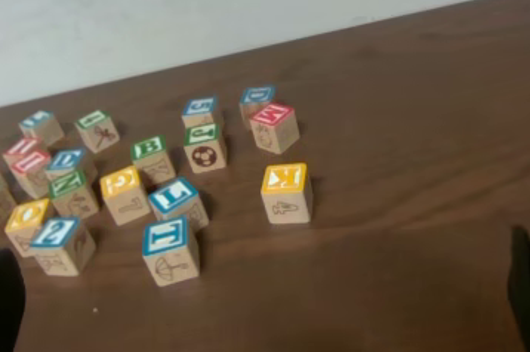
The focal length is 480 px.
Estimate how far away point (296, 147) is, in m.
0.419
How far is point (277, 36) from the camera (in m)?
0.618
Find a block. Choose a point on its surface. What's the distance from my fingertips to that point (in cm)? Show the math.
Where the fingertips would meet: at (254, 290), depth ~ 9.5 cm
Block: at (169, 247), depth ~ 30.5 cm
Forward = object depth - fingertip depth = 30.5 - 9.5 = 21.0 cm
Right of the fingertips ~ -5.5 cm
Down from the fingertips ~ 5.0 cm
Total distance = sqrt(forward**2 + right**2 + down**2) = sqrt(21.0**2 + (-5.5)**2 + 5.0**2) = 22.3 cm
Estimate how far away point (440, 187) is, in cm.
33.7
